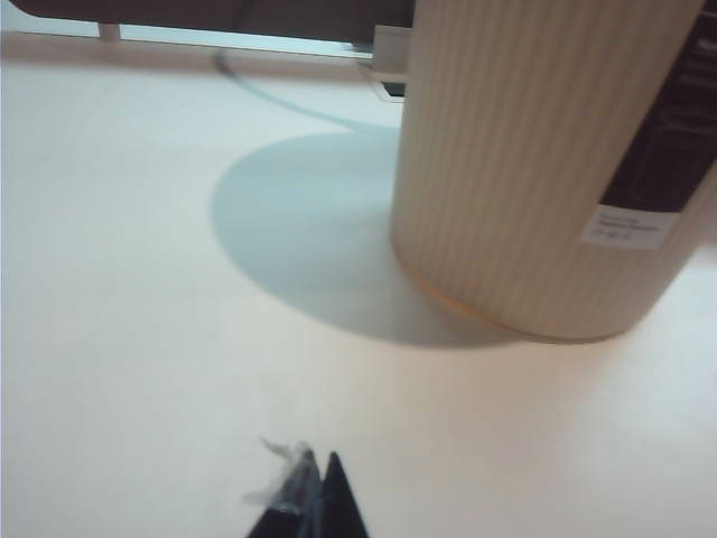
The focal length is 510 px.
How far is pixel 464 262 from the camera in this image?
0.970ft

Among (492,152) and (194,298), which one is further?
(194,298)

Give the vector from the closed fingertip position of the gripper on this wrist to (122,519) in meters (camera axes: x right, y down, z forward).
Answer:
(-0.084, 0.057, 0.100)

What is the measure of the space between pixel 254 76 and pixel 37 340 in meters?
0.433

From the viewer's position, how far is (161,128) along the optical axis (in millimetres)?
458

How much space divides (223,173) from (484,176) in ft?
0.775

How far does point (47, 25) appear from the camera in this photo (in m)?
0.592

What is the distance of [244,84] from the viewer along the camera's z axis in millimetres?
575

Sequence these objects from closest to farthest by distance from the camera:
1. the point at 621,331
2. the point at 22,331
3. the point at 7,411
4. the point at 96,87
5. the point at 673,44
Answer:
1. the point at 673,44
2. the point at 7,411
3. the point at 22,331
4. the point at 621,331
5. the point at 96,87

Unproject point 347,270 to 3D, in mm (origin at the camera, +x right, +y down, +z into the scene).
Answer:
(-13, 0, 334)

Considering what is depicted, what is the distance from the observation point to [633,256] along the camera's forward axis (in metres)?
0.262

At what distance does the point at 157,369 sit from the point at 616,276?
241mm

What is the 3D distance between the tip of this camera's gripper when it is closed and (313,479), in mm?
135

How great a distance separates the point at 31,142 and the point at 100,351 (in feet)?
0.811

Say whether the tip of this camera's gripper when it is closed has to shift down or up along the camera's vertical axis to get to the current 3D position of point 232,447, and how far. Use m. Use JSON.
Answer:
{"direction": "down", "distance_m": 0.040}

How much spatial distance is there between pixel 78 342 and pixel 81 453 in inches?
2.60

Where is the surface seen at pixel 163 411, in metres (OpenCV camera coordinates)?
(-0.094, 0.065, 0.234)

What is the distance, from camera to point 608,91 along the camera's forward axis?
208 mm

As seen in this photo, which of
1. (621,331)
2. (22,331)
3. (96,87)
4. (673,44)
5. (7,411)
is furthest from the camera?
(96,87)

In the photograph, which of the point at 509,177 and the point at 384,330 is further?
the point at 384,330

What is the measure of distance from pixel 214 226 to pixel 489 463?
0.763ft

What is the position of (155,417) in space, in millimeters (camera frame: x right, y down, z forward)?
(-96, 66, 231)

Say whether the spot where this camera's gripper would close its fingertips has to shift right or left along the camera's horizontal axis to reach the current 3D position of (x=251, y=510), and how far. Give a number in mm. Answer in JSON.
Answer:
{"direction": "left", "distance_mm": 37}

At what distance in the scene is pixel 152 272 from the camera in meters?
0.307

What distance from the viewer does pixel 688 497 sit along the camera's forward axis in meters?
0.237

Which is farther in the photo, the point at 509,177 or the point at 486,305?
the point at 486,305

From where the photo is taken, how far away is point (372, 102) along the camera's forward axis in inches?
23.27
